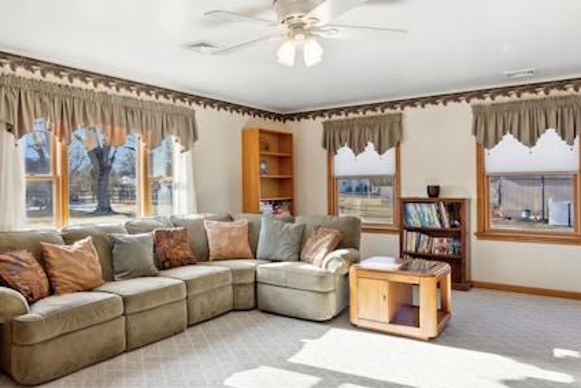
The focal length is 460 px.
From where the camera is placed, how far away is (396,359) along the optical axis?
3.47 m

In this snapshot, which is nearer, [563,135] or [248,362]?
[248,362]

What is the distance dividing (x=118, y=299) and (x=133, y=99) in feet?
7.48

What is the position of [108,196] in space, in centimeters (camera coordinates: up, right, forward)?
(-3, -187, 460)

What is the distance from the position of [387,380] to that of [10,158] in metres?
3.34

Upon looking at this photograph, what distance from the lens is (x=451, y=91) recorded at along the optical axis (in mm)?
5905

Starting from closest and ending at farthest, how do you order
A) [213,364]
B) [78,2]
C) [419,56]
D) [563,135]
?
[78,2], [213,364], [419,56], [563,135]

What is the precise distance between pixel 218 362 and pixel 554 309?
350cm

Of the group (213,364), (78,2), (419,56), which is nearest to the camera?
(78,2)

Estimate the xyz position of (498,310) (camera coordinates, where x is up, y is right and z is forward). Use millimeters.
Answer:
(-1134, 2000, 4838)

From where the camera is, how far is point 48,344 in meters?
2.87

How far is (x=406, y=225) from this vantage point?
19.8ft

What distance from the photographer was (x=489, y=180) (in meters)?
5.85

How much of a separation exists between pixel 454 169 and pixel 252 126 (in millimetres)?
2677

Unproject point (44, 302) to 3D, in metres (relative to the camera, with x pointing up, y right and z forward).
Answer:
(-0.76, -1.72, 3.09)

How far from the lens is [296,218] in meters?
5.22

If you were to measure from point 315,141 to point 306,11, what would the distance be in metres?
4.15

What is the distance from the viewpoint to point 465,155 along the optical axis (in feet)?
19.4

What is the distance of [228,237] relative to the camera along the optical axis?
497 cm

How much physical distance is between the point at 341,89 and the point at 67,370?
4.19m

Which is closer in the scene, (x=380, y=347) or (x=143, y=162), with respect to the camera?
(x=380, y=347)

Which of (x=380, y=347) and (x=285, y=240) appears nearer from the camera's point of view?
(x=380, y=347)

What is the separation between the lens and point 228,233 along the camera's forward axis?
499 centimetres
